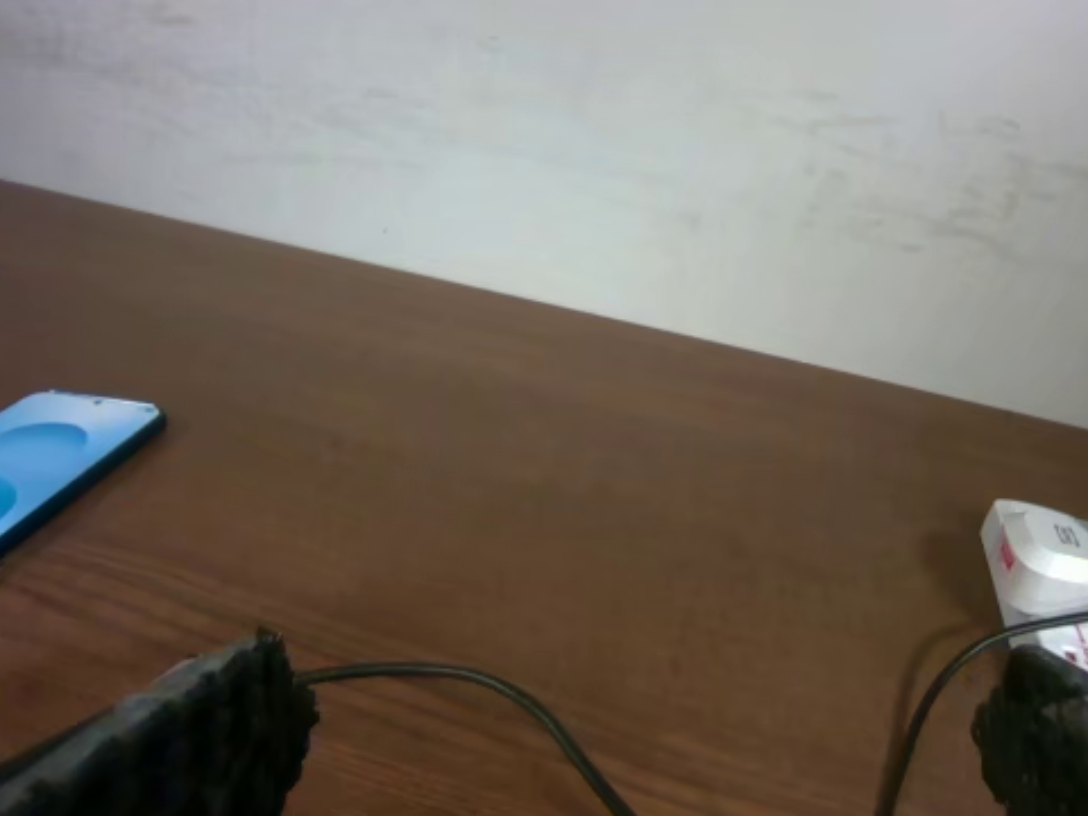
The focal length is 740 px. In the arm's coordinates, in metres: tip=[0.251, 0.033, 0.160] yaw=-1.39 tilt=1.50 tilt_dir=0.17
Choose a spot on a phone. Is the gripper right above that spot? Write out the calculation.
Phone: at (14, 468)
Where the gripper would land: below the image
Gap right in the image ≈ -0.286 m
Gap up in the image ≈ 0.225 m
Image right, in the arm's axes = (cos(yaw), sin(yaw)) = (cos(-1.39), sin(-1.39)) = (0.180, -0.984)
Image up, in the arm's axes = (-sin(yaw), cos(yaw)) = (0.984, 0.180)
Move = gap right * image right + gap up * image up = -0.286 * (0.180, -0.984) + 0.225 * (0.984, 0.180) = (0.170, 0.322) m
Goal = tip + move = (0.251, 0.033) + (0.170, 0.322) = (0.421, 0.355) m
Length of the move = sqrt(0.170^2 + 0.322^2) = 0.364 m
Lined up (within 0.02 m)? 0.364 >= 0.02, so no
